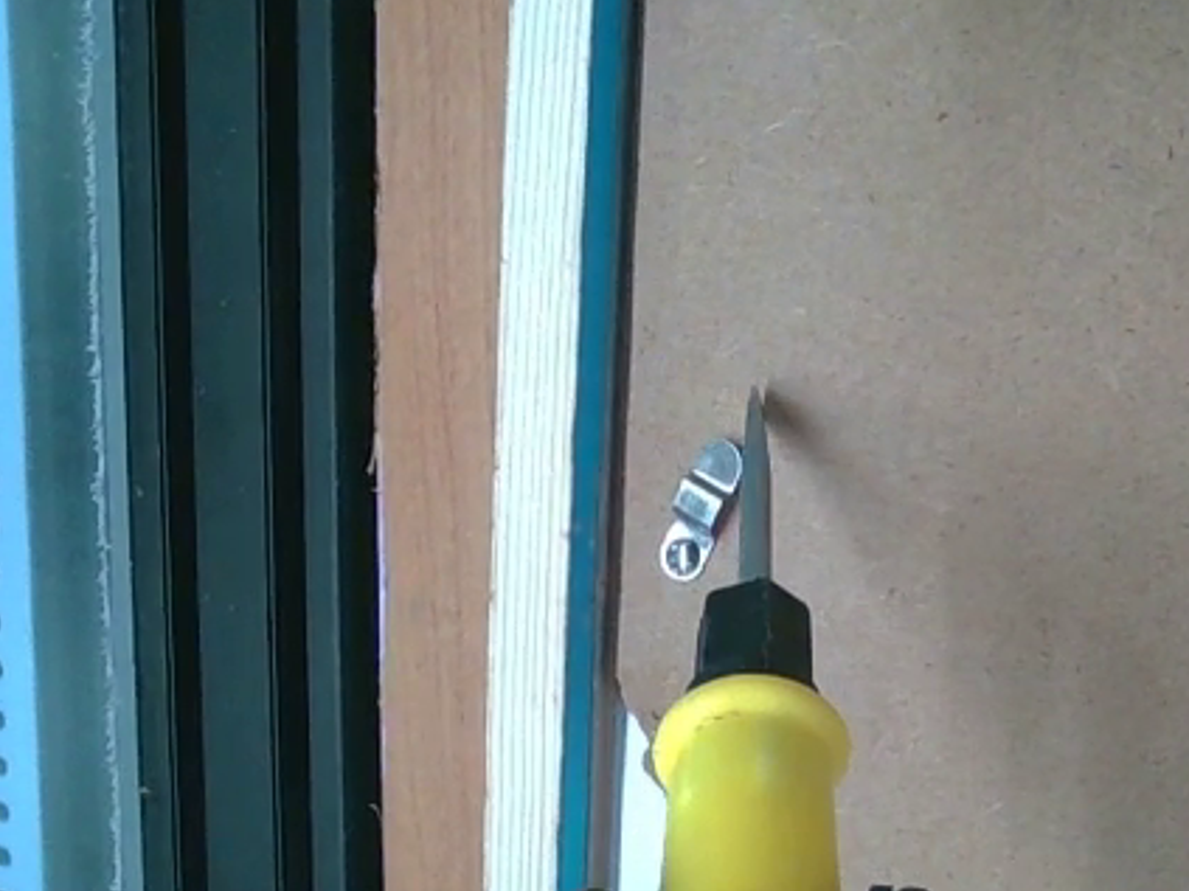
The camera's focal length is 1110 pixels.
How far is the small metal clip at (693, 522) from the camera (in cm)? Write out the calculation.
True size ~ 2.5 cm
Opposite edges: (669, 577), (730, 441)
Apparent size = sqrt((730 - 669)**2 + (577 - 441)**2) = 149 px
Distance from the camera = focal length * true size / apparent size = 1110 * 2.5 / 149 = 18.6 cm
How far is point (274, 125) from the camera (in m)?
0.209
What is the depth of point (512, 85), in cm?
17.8
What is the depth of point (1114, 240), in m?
0.151
